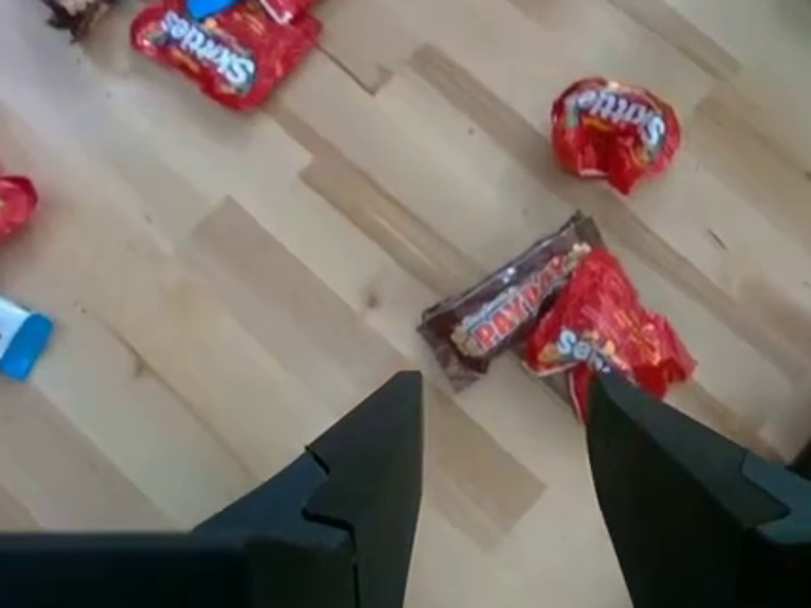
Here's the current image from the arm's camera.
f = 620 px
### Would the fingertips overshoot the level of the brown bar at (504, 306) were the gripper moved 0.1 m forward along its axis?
No.

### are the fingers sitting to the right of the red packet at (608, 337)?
No.

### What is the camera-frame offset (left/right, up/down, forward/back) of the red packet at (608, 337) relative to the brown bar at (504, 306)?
Right by 0.047 m / down by 0.014 m / back by 0.007 m.

